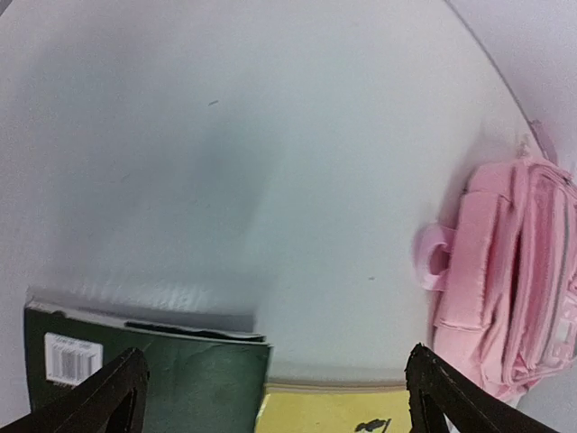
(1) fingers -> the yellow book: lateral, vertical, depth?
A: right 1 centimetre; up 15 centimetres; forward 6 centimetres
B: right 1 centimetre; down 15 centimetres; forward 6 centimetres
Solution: B
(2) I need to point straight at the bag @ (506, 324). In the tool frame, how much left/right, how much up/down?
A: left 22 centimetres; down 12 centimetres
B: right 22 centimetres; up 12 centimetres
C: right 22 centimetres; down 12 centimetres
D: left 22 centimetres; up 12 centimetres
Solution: C
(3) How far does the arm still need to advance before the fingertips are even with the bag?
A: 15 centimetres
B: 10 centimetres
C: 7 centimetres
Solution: B
